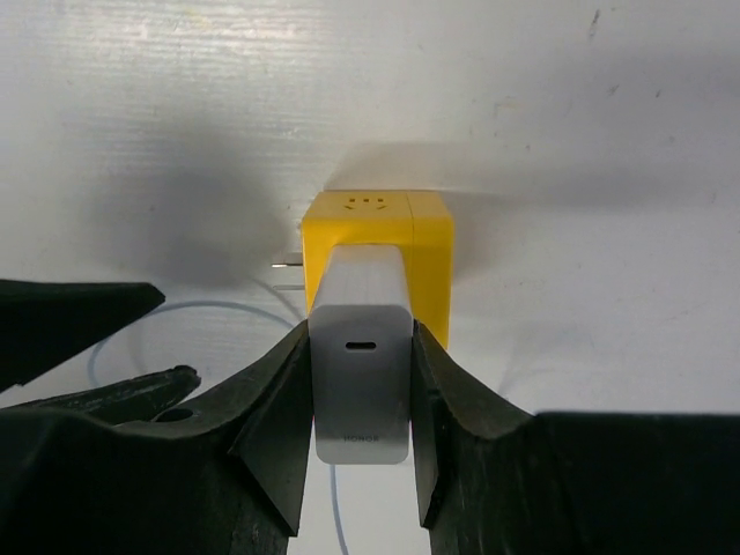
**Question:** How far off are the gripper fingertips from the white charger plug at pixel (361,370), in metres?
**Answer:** 0.025

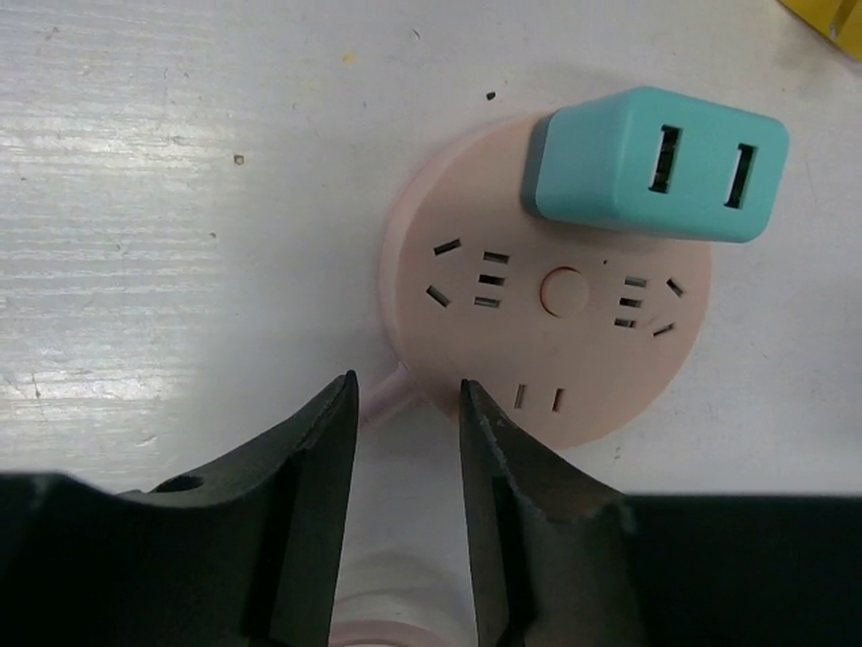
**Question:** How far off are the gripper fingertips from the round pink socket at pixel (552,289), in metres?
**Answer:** 0.050

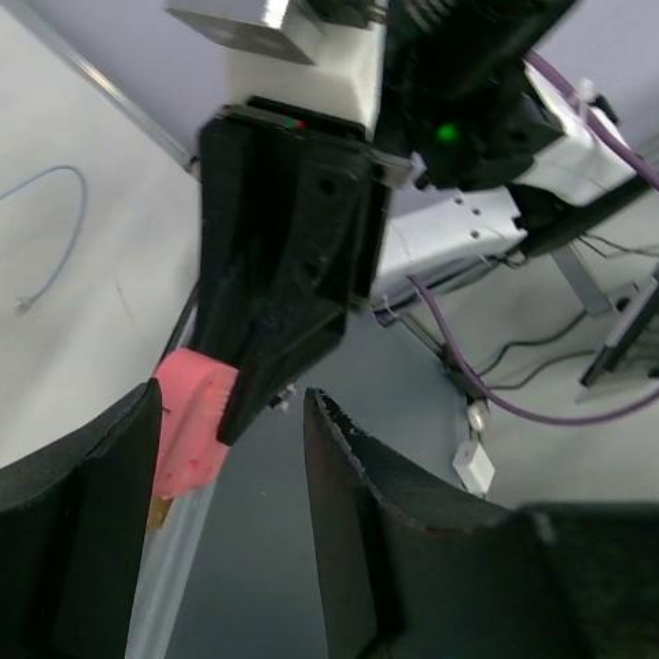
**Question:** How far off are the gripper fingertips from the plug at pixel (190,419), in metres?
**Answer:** 0.046

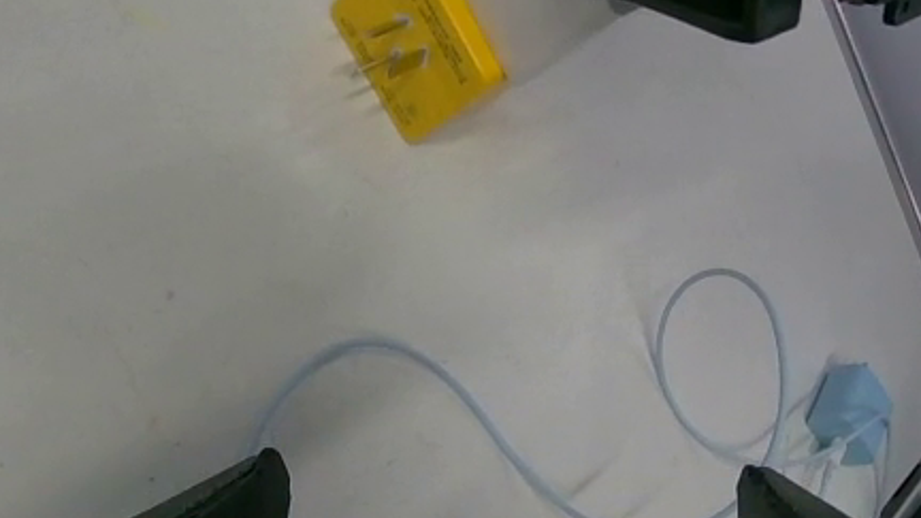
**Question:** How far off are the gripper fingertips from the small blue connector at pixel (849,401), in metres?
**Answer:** 0.368

